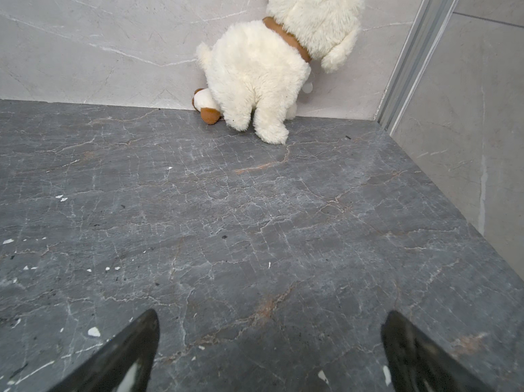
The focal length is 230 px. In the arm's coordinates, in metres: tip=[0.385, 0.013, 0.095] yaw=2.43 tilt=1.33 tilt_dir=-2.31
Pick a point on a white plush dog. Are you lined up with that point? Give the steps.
White plush dog: at (264, 68)
Spot straight below the gripper: (261, 376)
Error right in the picture ≈ -0.018 m
Error up in the picture ≈ 0.278 m
Picture right, in the arm's axes = (cos(yaw), sin(yaw)) = (cos(2.43), sin(2.43)) = (-0.757, 0.653)
Picture up, in the arm's axes = (-sin(yaw), cos(yaw)) = (-0.653, -0.757)
Move = error right * picture right + error up * picture up = -0.018 * (-0.757, 0.653) + 0.278 * (-0.653, -0.757) = (-0.168, -0.222) m
Target = tip + move = (0.385, 0.013) + (-0.168, -0.222) = (0.217, -0.209) m
Distance to move = sqrt((-0.168)^2 + (-0.222)^2) = 0.278 m
Lined up (within 0.02 m)? 0.278 >= 0.02, so no
